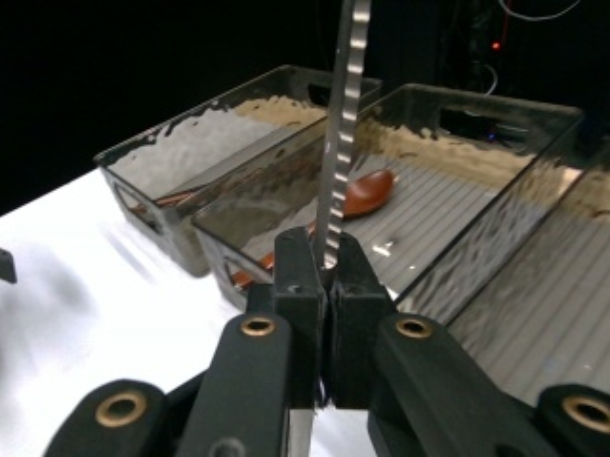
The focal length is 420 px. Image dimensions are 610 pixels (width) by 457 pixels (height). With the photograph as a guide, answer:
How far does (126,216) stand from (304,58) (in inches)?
45.42

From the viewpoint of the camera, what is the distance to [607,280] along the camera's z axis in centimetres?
28.9

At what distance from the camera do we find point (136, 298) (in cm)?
33.8

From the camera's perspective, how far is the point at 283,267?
0.086 metres

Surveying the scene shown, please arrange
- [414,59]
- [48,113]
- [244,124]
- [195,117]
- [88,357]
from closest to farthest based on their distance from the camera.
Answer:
[88,357], [195,117], [244,124], [48,113], [414,59]

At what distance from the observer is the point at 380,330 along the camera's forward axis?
2.82 inches

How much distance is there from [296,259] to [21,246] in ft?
1.491

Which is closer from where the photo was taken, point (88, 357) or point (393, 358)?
point (393, 358)

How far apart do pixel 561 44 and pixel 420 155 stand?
1269 millimetres

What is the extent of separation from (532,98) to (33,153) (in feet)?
5.267

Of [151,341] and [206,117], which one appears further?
[206,117]

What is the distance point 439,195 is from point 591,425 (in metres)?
0.348

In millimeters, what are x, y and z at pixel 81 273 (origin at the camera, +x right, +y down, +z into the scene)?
(-212, 42, 374)

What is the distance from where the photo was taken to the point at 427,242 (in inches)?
13.39

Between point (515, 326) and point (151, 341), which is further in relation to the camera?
point (151, 341)

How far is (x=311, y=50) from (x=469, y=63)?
60.3cm

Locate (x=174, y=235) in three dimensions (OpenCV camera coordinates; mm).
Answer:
(-103, 5, 318)

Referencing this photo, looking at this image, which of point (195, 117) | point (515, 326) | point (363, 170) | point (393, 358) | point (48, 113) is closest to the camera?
point (393, 358)

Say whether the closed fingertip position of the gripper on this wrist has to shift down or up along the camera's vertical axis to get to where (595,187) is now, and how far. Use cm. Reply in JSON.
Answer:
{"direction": "up", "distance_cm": 3.5}

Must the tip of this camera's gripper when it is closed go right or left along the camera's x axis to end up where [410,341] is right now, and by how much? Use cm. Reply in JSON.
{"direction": "right", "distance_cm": 1.7}

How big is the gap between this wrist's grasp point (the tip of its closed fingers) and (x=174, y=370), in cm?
20.9

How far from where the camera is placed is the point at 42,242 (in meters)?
0.426

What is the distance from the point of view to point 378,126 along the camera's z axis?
0.403m

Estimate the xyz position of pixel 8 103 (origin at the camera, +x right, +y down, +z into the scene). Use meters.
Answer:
(-0.554, -0.234, 0.726)

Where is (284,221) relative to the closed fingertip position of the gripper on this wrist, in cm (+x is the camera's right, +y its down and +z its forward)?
(-1.8, -1.3, 26.7)

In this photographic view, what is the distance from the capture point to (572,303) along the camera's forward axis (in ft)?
0.914

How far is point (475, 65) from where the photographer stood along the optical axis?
157.9 centimetres
